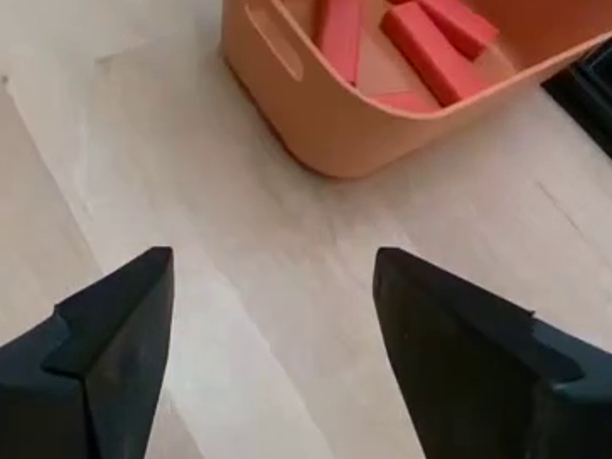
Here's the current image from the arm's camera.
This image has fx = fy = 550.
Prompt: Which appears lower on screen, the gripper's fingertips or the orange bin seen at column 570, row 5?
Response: In the photo, the gripper's fingertips appear lower than the orange bin seen at column 570, row 5.

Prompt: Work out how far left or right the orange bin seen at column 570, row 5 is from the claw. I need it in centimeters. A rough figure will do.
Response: 19 cm right or so.

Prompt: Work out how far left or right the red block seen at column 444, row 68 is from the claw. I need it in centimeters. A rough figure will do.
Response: 12 cm right or so.

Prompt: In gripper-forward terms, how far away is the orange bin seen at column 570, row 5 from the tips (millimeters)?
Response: About 231 mm, forward only.

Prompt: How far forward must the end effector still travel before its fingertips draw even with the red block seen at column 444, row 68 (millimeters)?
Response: Roughly 224 mm ahead of the tips.

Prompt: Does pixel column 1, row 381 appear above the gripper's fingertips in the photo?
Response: No.

